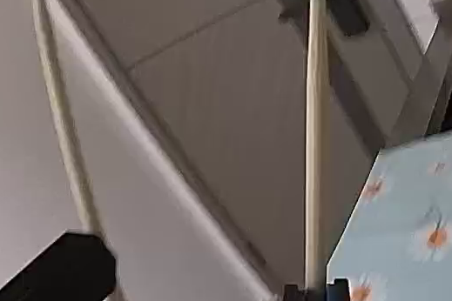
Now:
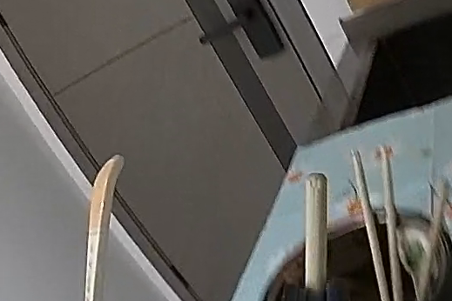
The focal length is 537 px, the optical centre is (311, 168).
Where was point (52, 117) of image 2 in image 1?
[126, 91]
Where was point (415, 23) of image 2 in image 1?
out of view
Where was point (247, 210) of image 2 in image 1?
[327, 193]
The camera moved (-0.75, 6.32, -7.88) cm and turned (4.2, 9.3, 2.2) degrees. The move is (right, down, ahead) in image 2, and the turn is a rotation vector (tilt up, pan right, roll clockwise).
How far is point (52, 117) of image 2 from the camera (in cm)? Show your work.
Match in image 1: (126, 91)
Lens distortion: too large to triangulate
Depth by eye ≈ 156.6 cm
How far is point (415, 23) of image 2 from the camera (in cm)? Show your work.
Match in image 1: out of view, so can't triangulate
Depth by eye ≈ 108.5 cm
